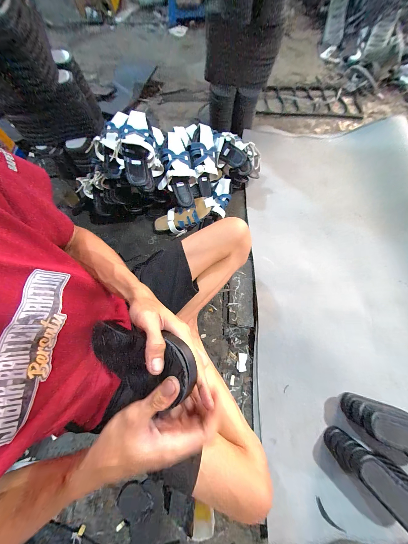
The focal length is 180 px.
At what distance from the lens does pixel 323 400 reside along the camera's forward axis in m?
0.568

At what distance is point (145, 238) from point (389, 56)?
1.495 metres

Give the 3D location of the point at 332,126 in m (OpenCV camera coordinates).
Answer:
(0.613, -0.692, 0.864)

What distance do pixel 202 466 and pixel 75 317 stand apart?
15.05 inches

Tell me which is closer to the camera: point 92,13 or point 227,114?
point 227,114

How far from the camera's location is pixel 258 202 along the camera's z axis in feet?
2.519

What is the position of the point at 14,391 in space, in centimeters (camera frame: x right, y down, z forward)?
(-21.6, 13.6, 20.7)

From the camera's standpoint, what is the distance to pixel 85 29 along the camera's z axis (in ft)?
3.883

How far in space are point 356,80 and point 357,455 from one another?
5.015 ft

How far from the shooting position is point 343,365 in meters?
0.592

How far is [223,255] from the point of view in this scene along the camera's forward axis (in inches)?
18.34

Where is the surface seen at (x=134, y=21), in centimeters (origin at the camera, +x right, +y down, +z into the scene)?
(-42.9, -154.1, 112.0)

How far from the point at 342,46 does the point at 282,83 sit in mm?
365

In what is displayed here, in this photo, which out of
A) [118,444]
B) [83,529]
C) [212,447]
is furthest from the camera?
[83,529]

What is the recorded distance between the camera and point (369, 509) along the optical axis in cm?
48.9

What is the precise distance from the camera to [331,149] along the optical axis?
0.830 meters

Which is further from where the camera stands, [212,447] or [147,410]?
[212,447]

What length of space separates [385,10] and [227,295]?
1626 millimetres

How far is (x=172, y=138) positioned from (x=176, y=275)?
47.9cm

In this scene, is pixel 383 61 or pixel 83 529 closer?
pixel 83 529

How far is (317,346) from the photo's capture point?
23.61 inches

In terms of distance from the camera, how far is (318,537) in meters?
0.458

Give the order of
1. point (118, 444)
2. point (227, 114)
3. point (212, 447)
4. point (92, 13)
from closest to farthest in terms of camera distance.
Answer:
point (118, 444) < point (212, 447) < point (227, 114) < point (92, 13)
